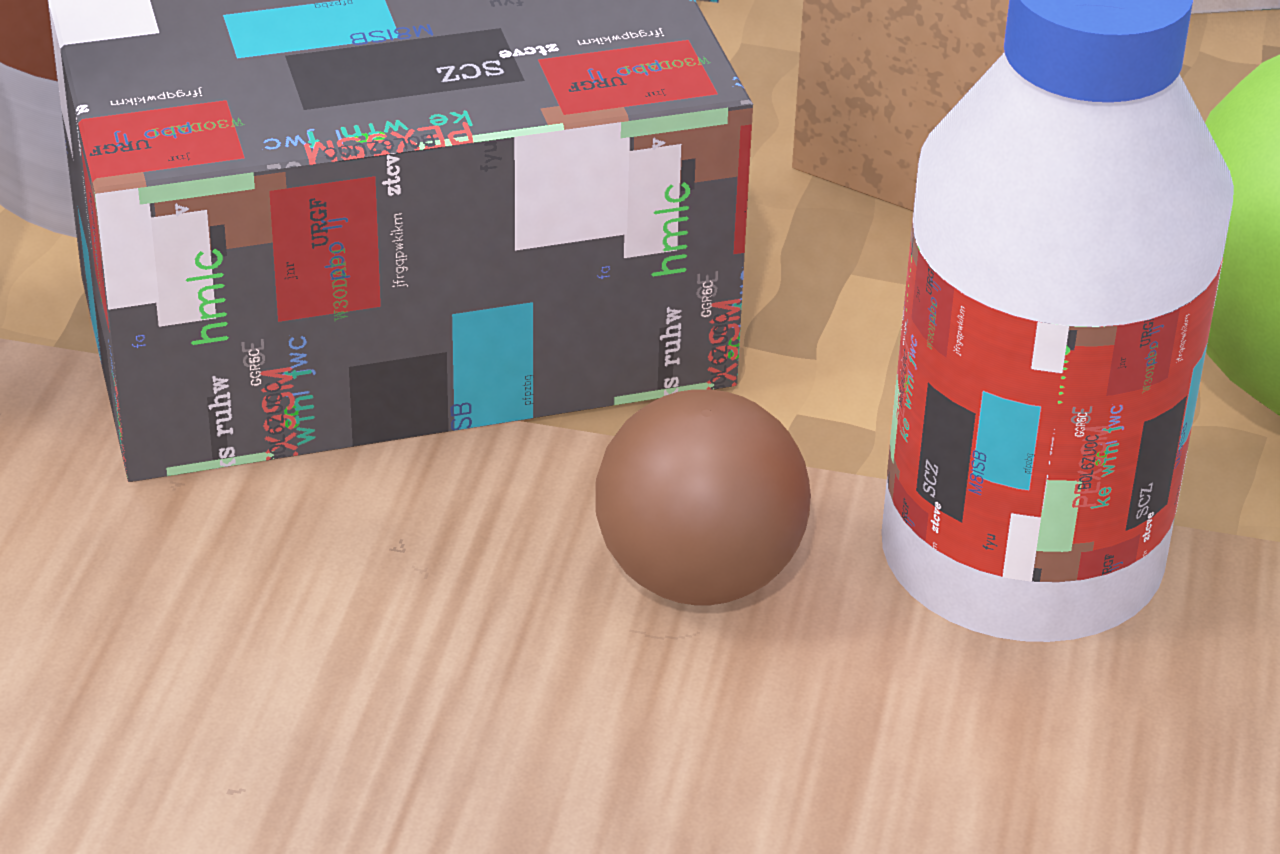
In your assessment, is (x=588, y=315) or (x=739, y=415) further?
(x=588, y=315)

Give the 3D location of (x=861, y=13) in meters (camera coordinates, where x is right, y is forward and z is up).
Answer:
(0.047, 0.632, 0.088)

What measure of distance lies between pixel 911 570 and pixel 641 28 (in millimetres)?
119

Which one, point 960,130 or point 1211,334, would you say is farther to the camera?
point 1211,334

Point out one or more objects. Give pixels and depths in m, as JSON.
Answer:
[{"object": "bottle", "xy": [1055, 325], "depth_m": 0.501}]

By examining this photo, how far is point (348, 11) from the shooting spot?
0.580 m

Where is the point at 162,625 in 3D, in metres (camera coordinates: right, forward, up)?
(-0.088, 0.545, -0.037)

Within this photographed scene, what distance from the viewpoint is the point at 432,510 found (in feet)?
1.876

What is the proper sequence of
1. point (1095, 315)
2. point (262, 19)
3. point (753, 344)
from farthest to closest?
1. point (753, 344)
2. point (262, 19)
3. point (1095, 315)

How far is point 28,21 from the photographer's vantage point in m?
0.608

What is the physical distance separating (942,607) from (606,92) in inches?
4.56

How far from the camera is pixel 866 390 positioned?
1.988 ft

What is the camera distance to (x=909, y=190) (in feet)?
2.138

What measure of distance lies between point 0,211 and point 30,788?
177 millimetres

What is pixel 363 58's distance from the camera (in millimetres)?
567

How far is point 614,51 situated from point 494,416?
77mm

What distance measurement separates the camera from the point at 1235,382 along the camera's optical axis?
1.923 ft

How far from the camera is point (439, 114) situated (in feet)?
1.813
